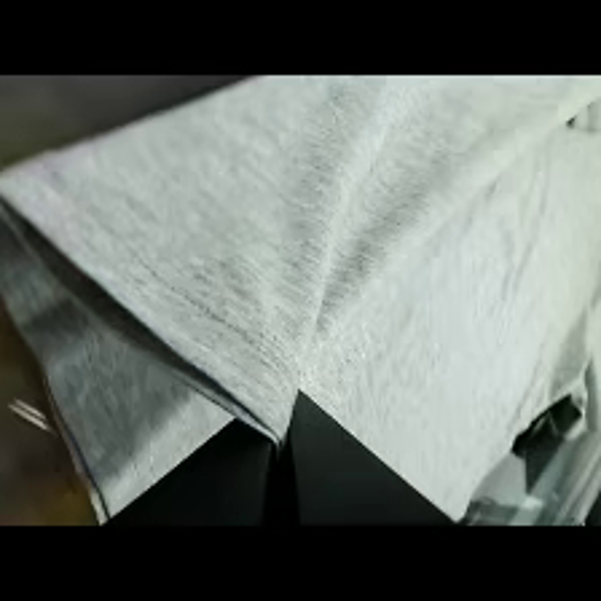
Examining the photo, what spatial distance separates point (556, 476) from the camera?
61.5cm

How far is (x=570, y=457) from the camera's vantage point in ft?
2.075

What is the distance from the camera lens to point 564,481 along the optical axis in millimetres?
634

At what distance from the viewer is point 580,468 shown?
0.661 meters

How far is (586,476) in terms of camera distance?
0.680 meters

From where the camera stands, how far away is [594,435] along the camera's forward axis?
2.190ft
